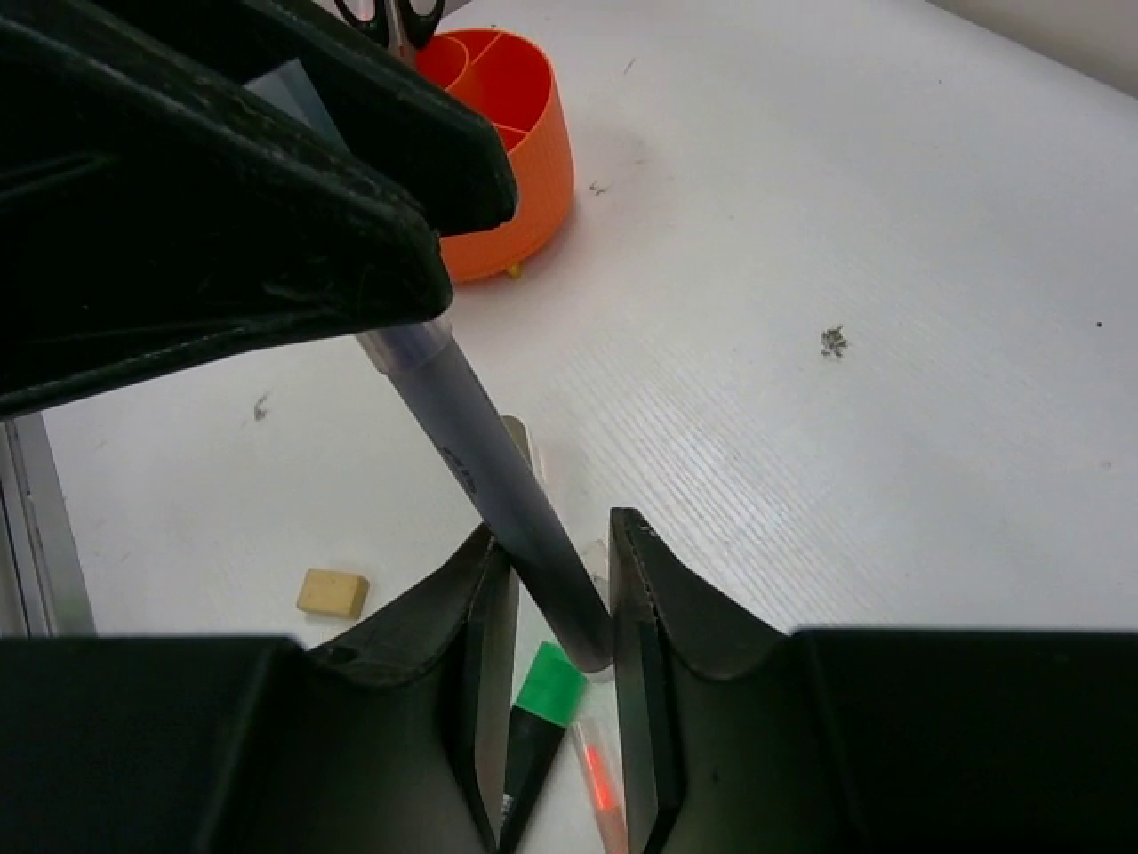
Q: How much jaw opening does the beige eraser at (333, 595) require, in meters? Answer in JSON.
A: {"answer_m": 0.022}
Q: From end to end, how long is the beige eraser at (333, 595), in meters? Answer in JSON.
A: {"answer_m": 0.034}
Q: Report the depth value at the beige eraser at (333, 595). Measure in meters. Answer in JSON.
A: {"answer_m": 0.367}
